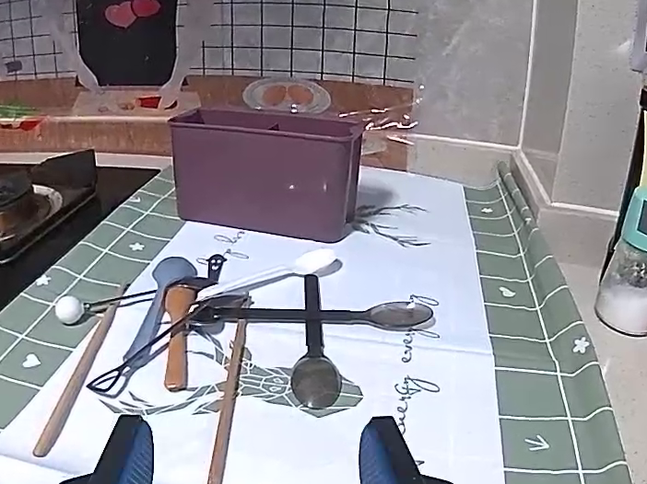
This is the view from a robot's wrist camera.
For this image, determine the depth of the metal spoon near [316, 380]. Answer in inches. Just the number.
Answer:
14.6
For this image, determine the depth of the chopstick near [101, 329]. Answer in inches. Just the number.
Answer:
16.5
Tell me the width of the purple two-compartment utensil holder in the real world. Answer in inches. Just the number.
Answer:
7.4
